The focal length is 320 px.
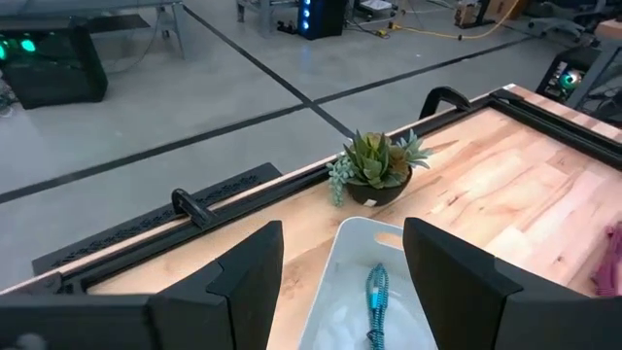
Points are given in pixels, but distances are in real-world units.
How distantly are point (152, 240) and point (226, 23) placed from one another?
367.4 centimetres

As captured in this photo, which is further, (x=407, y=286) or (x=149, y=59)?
(x=149, y=59)

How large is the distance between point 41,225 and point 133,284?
1454mm

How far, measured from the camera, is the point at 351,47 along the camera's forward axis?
3.253m

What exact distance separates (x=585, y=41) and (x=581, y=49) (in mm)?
2252

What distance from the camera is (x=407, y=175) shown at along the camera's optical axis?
17.43 inches

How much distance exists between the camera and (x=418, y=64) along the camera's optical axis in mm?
3048

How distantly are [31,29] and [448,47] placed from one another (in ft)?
11.843

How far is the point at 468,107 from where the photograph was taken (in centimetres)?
70.1

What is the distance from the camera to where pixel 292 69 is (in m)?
2.758

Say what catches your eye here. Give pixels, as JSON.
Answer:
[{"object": "teal cable", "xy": [375, 301]}]

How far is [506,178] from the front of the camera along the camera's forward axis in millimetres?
561

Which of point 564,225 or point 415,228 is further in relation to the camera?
point 564,225

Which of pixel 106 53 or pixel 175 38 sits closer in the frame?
pixel 106 53

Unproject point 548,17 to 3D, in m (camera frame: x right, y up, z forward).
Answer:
(3.089, 2.121, 4.103)

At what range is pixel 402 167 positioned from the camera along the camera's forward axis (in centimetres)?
42.4

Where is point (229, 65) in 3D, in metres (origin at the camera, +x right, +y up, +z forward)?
(-0.734, 0.977, 2.730)

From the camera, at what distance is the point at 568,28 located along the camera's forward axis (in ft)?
12.939
